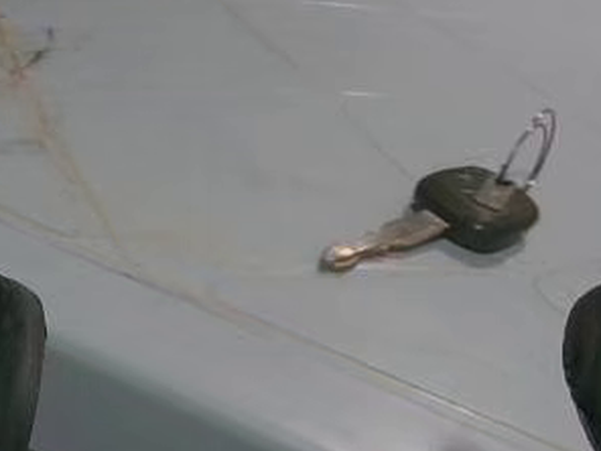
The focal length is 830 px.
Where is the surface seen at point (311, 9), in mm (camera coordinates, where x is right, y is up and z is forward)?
(5, 111, 434)

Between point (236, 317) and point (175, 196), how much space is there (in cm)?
5.7

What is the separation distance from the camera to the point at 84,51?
12.75 inches

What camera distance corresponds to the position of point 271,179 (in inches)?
10.55

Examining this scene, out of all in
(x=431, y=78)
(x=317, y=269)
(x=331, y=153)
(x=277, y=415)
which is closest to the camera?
(x=277, y=415)

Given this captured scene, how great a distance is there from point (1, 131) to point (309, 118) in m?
0.11

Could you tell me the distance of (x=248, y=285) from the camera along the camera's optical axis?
218 millimetres

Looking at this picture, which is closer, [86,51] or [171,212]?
[171,212]

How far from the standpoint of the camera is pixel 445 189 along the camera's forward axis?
268 millimetres

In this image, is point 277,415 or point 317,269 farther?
point 317,269

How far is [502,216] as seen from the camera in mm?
257

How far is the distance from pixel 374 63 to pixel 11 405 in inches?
12.57

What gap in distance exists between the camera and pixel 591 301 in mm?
101

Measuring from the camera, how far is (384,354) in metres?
0.21

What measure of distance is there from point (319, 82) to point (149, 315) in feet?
0.59

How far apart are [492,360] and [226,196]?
93mm

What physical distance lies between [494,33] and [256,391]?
338 mm

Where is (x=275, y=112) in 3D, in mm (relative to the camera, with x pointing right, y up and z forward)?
(-10, 42, 314)

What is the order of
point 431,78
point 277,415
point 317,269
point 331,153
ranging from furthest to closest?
point 431,78, point 331,153, point 317,269, point 277,415

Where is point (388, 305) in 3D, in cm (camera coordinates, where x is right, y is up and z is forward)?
(2.3, -2.2, 22.4)

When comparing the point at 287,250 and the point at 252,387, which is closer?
the point at 252,387

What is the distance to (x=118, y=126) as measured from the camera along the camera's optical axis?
27.7 cm

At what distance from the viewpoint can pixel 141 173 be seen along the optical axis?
0.25 m
